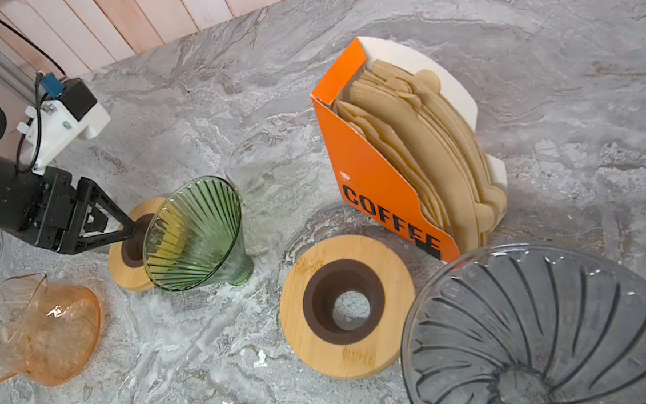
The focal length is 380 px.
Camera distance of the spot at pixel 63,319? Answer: 37.0 cm
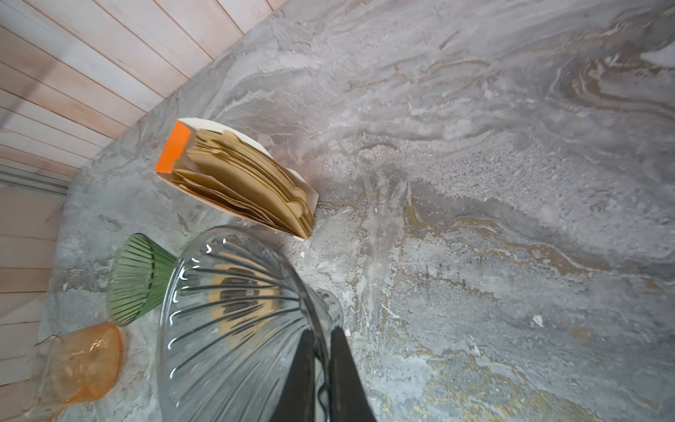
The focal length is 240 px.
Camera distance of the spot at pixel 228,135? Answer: 22.1 cm
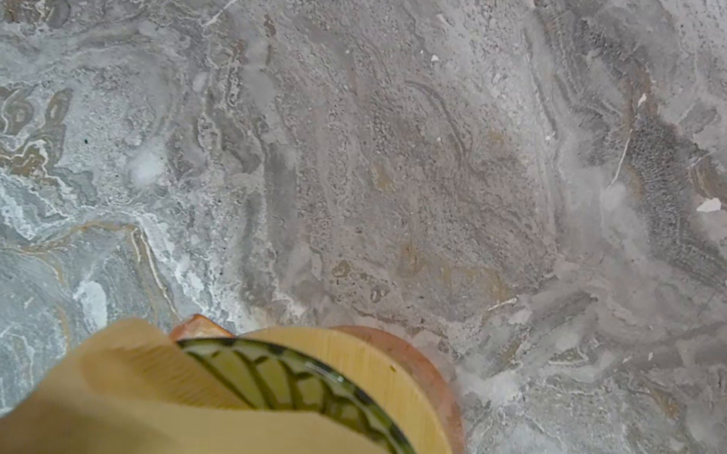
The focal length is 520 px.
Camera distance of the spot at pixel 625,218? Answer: 24.7 cm
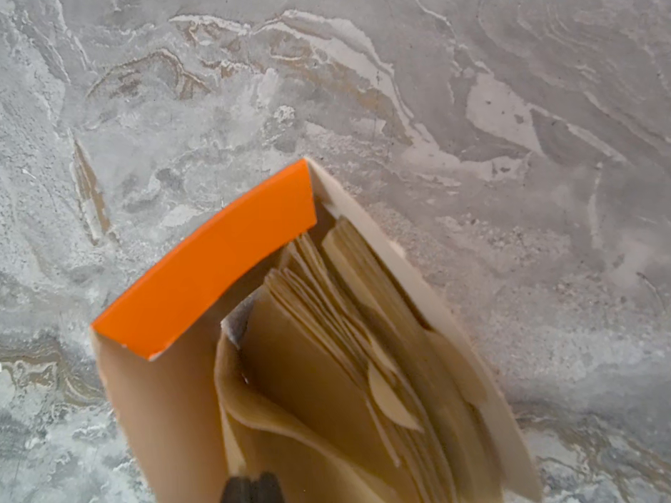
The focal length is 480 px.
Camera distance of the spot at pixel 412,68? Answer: 21.1 cm
